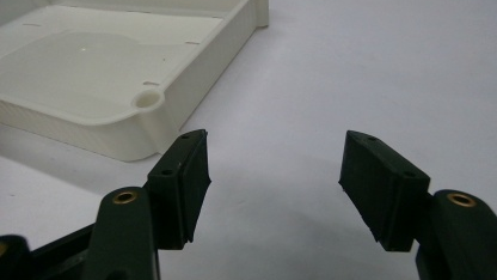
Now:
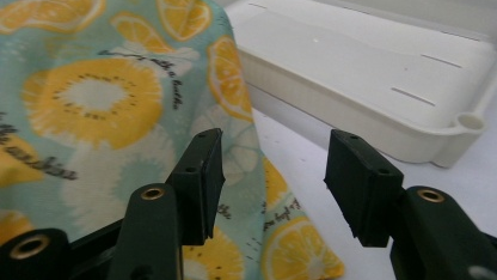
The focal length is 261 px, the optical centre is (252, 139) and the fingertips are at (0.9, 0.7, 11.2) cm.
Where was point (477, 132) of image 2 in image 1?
[149, 109]
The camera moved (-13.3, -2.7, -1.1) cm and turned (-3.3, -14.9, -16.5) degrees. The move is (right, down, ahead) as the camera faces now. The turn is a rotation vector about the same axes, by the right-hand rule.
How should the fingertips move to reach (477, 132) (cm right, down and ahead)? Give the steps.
Match in image 1: (149, 109)
Lens distortion: small
Without the rotation = (149, 109) rotated by (3.3, 14.9, 16.5) degrees = (234, 79)
Shift in x = 234 - 477 = -243 px
Pixels from centre = 234 - 252 = -18 px
Depth = (focal length * move right - pixels from centre * move ahead) / shift = (261 * (-13.3) - (-18) * (-1.1)) / (-243) = (-3471.3 - 19.8) / (-243) = -3491.1 / (-243) = 14.4 cm
Right of the camera = (x - centre x) * depth / focal length = (477 - 252) * 14.4 / 261 = 12.4 cm
Down from the camera = (y - centre y) * depth / focal length = (132 - 139) * 14.4 / 261 = -0.4 cm
Offset = (right, down, depth) - fingertips = (12.4, -0.4, 14.4) - (0.9, 0.7, 11.2) = (11.5, -1.1, 3.2) cm
Between the fingers? no
